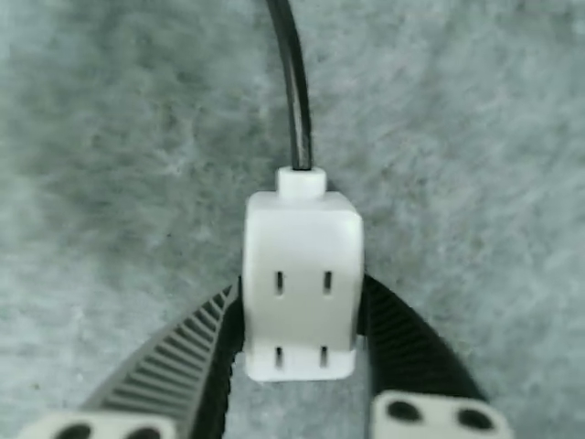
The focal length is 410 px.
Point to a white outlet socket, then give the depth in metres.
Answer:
(302, 248), 0.107 metres

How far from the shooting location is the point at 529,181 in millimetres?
122

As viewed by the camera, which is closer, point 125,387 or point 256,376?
point 125,387

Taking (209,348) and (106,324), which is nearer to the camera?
(209,348)

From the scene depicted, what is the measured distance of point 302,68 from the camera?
0.342 feet

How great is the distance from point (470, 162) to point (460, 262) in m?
0.03

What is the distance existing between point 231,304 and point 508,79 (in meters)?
0.09

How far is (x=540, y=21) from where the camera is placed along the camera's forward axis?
0.10 m

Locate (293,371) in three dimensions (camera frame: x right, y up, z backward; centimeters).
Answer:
(0.3, -4.7, -12.6)

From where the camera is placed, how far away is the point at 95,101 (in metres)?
0.11

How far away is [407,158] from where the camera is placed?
0.12 metres

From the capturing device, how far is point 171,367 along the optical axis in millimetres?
88

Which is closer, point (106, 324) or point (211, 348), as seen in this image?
point (211, 348)

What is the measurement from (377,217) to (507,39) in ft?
0.19

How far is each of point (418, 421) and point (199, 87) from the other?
0.09 m

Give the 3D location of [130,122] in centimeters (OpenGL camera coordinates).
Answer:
(-4.2, 2.6, -11.5)

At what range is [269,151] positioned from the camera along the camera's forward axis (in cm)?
12.0

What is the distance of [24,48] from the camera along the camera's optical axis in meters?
0.11
